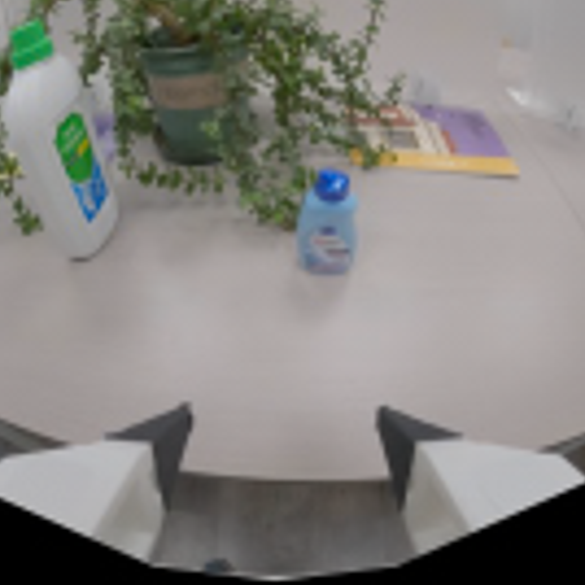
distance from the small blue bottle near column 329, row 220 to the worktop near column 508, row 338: 0.208m
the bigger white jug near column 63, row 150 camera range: 0.292m
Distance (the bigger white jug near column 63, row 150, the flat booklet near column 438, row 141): 0.498m
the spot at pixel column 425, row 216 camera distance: 0.424m
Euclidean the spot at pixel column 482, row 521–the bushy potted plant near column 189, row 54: 0.448m
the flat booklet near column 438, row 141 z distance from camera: 0.510m
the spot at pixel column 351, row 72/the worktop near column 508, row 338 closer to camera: The worktop near column 508, row 338
